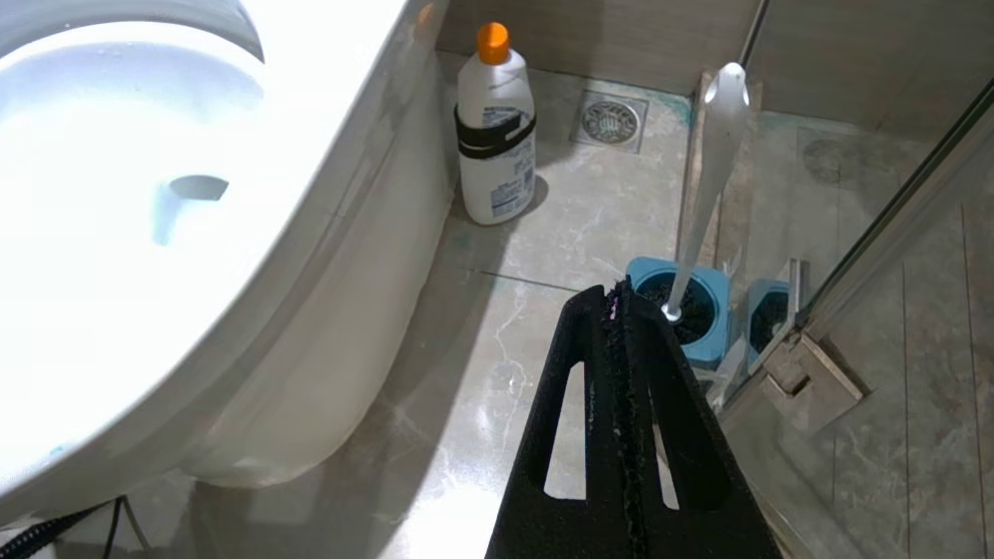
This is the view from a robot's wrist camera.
[request] Is the white bottle at <497, 105>'s width under 1.7 in?
[reply] No
[request] If you stretched a string from the orange cap at <492, 35> straight to the white bottle at <497, 105>, how long would it be? [inches] Reply in plain English.
[reply] Somewhere around 2.5 in.
